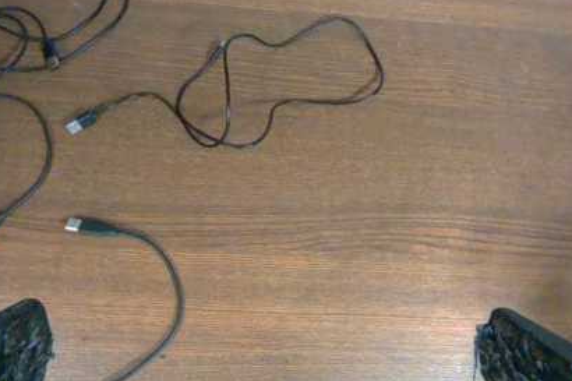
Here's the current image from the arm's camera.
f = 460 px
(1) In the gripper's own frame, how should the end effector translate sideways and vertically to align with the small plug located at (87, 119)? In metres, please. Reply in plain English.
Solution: The alignment correction needed for the small plug located at (87, 119) in the gripper's frame is 0.195 m left and 0.088 m down.
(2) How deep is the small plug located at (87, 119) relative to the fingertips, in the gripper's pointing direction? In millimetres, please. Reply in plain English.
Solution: Depth-wise, along the approach, the small plug located at (87, 119) lies in front of the fingers by 370 mm.
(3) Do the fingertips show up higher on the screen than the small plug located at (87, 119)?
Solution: No.
